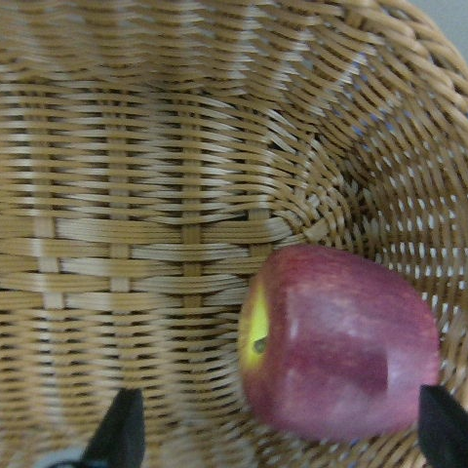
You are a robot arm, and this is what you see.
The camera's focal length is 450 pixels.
**how far forward must the claw go to be level with the red apple seen at (338, 353)
In cm, please.**
0.9 centimeters

**Operator question: is the red apple seen at (338, 353) to the gripper's left in this view?**
nope

